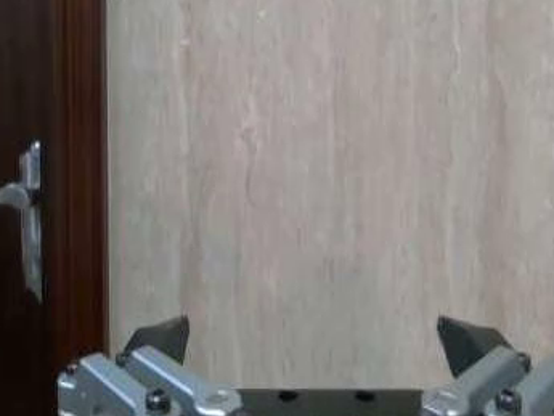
How much further from the lens than pixel 185,408 is pixel 496,201? Roughly is fine.
Answer: The depth gap between pixel 185,408 and the farther pixel 496,201 is 0.44 m.
Find the depth of pixel 450,415. Roughly is fine.
Answer: In this image, the depth of pixel 450,415 is roughly 0.13 m.
Find the depth of pixel 29,47. Roughly is fine.
Answer: Seen from the camera, pixel 29,47 lies at a depth of 0.66 m.
Guess how far pixel 299,312 is from the lens. Roughly is fine.
Answer: The camera sees pixel 299,312 at a depth of 0.59 m.
Guess how far pixel 498,177 is from the lens. Roughly is fine.
Answer: Judging by eye, pixel 498,177 is 0.58 m from the camera.
what is distance of pixel 77,24 to the camera
Roughly is fine.
Answer: From where the picture was taken, pixel 77,24 is about 0.54 m away.
